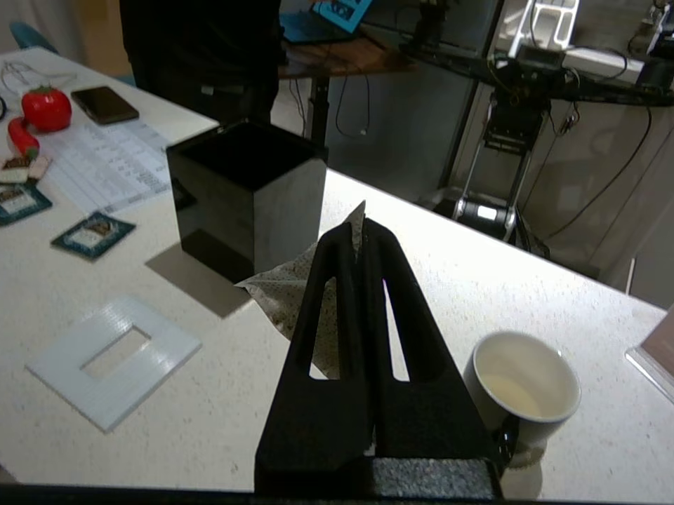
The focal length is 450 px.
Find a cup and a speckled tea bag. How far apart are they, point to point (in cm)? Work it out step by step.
Cup: pixel (526, 386), depth ≈ 40.4 cm
Speckled tea bag: pixel (283, 294), depth ≈ 13.2 cm
Offset across the image ≈ 22.5 cm
Depth offset = 40.4 - 13.2 = 27.2 cm
Distance = √(offset across the image² + depth offset²) = √(22.5² + 27.2²) = 35.3 cm
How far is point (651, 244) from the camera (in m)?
1.164
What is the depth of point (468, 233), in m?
0.681
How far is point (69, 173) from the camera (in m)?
0.728
